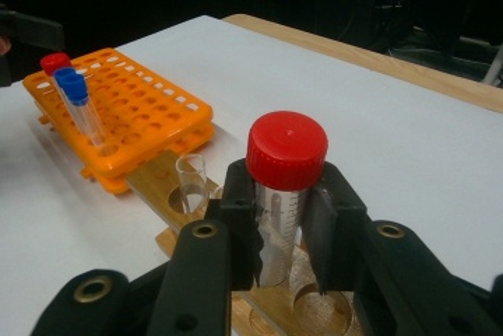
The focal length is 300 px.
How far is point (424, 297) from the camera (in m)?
0.051
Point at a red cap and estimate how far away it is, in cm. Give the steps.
Pixel: (288, 142)
Opposite edges: (247, 146), (325, 156)
Span in the image = sqrt((325 - 247)**2 + (156 - 146)**2) = 79 px
Actual span ~ 1.8 cm
Distance = focal length * actual span / span in the image = 300 * 1.8 / 79 = 6.8 cm
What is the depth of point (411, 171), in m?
0.288
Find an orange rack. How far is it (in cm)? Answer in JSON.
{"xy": [154, 116], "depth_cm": 30.1}
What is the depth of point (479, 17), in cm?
171.7
